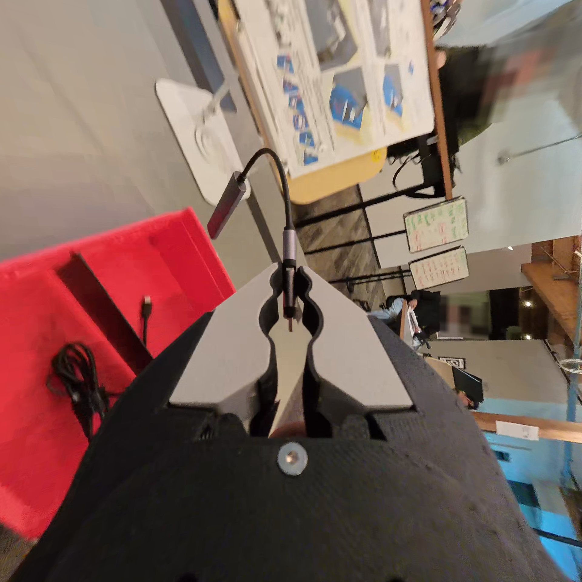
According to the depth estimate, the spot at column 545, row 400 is 500 cm from the camera.
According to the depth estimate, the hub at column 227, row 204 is 21 cm from the camera.
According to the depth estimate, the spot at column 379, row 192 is 426 cm from the camera.
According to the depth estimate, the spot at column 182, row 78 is 49 cm from the camera.
